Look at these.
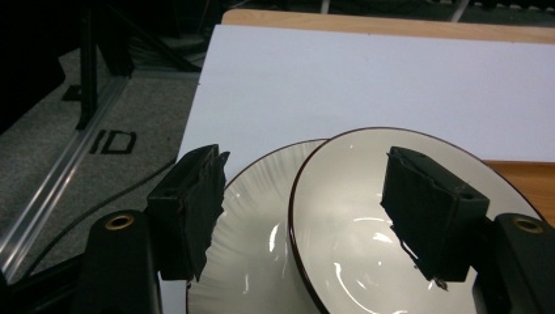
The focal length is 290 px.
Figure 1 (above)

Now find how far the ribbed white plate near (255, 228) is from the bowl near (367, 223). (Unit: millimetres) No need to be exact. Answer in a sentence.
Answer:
A straight line from the bowl near (367, 223) to the ribbed white plate near (255, 228) would be 73 mm long.
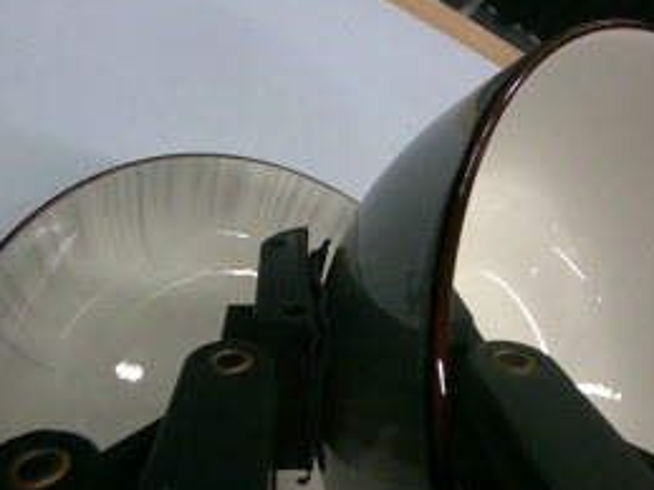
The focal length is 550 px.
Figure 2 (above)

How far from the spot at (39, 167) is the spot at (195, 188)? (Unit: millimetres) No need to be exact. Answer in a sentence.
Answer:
Going straight from the spot at (195, 188) to the spot at (39, 167) covers 52 mm.
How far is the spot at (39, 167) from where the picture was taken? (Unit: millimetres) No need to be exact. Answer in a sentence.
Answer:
The spot at (39, 167) lies at roughly 172 mm from the camera.
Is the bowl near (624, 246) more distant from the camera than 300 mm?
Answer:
no
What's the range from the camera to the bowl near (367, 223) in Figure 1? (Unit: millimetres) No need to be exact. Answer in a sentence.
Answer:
From the lens, the bowl near (367, 223) in Figure 1 is about 187 mm away.
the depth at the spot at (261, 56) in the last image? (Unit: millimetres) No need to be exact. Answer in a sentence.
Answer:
Measured from the camera, the spot at (261, 56) in the last image is 270 mm away.
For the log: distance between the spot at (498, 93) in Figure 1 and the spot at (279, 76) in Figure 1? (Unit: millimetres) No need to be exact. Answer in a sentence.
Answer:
Measured point to point, the spot at (498, 93) in Figure 1 and the spot at (279, 76) in Figure 1 are 237 mm apart.
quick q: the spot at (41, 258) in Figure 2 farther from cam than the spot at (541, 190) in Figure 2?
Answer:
no
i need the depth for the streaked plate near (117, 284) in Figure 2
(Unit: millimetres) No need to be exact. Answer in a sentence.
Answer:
The streaked plate near (117, 284) in Figure 2 is at a depth of 157 mm.
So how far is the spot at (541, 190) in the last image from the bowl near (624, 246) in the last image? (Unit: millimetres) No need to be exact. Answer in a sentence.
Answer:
As the crow flies, the spot at (541, 190) in the last image to the bowl near (624, 246) in the last image is 34 mm.
